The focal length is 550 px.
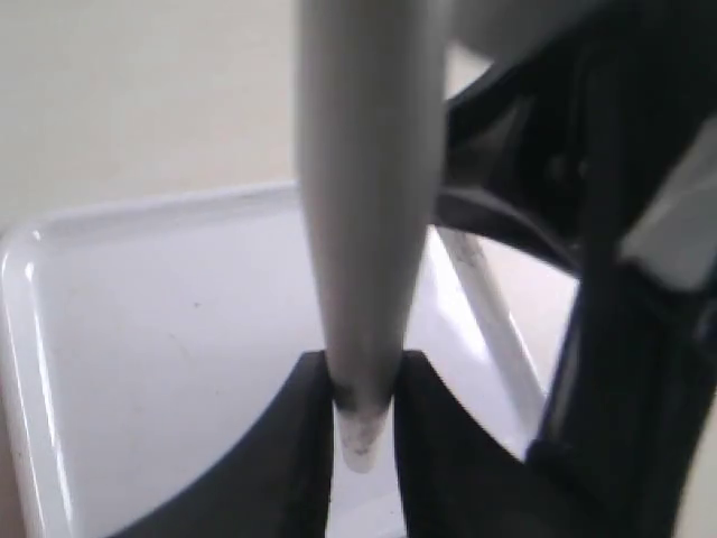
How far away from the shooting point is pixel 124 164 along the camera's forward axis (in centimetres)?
29.8

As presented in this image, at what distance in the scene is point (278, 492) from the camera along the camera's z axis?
0.068 meters

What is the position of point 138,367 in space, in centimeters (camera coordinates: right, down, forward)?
(-10.2, 5.7, 25.9)

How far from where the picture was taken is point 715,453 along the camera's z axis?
0.371 metres

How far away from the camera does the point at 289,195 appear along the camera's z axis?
326 millimetres

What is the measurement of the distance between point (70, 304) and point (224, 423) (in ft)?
0.298

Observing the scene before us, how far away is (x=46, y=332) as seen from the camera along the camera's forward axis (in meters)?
0.250

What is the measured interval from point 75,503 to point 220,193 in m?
0.162

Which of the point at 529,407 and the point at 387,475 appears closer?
the point at 387,475

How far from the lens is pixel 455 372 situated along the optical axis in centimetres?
31.9

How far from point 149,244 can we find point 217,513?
9.46 inches

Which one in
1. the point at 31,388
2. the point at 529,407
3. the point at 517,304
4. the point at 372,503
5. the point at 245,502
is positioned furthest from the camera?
the point at 517,304

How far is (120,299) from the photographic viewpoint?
0.268 meters

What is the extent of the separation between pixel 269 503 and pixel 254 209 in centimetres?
25.7

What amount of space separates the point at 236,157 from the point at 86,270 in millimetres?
104

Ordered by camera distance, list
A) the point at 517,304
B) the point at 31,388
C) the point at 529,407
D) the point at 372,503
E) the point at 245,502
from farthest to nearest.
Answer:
the point at 517,304 > the point at 529,407 > the point at 372,503 > the point at 31,388 > the point at 245,502

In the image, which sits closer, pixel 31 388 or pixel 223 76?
pixel 31 388

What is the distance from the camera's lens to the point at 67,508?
22.8cm

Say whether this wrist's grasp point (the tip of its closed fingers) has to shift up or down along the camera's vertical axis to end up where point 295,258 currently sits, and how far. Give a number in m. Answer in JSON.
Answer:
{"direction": "up", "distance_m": 0.024}

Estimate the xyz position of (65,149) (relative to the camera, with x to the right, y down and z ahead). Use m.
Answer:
(-0.151, -0.049, 0.289)

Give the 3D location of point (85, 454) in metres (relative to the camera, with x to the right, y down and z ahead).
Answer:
(-0.116, 0.090, 0.238)

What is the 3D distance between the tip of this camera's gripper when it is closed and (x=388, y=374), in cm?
1.1

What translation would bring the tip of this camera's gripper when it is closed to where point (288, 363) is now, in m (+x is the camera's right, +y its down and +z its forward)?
(-0.037, 0.030, 0.166)

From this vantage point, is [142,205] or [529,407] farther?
[529,407]

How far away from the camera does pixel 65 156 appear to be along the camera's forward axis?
28.8 centimetres

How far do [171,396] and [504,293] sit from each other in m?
0.210

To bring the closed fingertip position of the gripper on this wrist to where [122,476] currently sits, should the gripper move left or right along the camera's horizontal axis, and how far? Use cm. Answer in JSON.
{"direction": "left", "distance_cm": 10.2}
